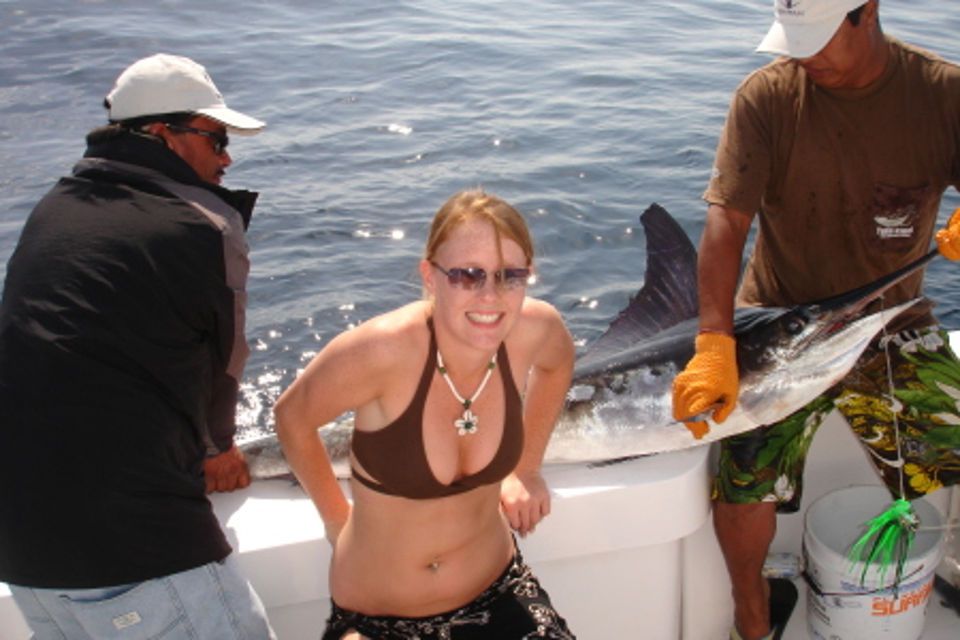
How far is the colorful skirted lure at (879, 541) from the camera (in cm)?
281.6
